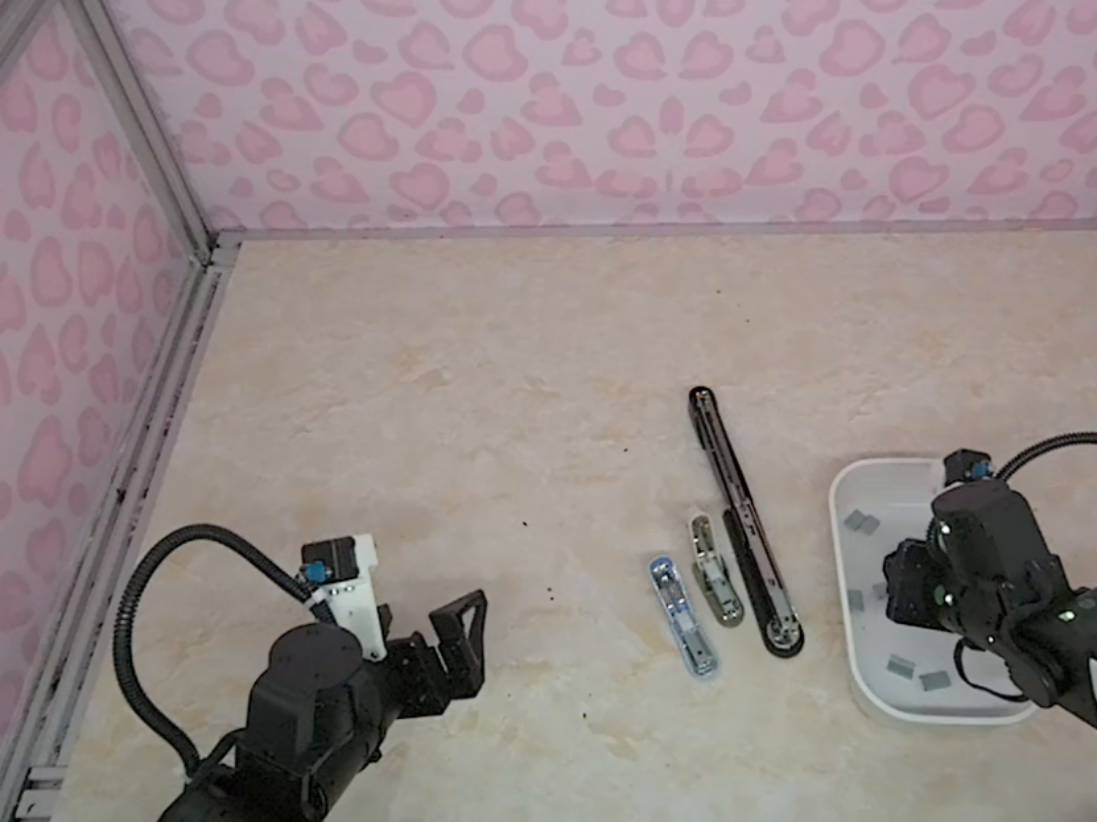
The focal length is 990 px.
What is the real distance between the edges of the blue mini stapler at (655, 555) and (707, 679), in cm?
11.7
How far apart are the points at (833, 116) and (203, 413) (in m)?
0.78
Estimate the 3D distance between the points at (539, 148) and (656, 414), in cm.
35.5
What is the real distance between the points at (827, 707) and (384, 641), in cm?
39.9
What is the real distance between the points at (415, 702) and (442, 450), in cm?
35.2
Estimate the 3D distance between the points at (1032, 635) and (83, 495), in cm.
92.1
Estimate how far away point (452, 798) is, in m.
0.82
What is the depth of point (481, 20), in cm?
104.6
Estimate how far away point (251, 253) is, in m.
1.23
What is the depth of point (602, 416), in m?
1.06
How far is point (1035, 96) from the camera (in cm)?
112.1
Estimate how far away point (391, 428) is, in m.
1.06
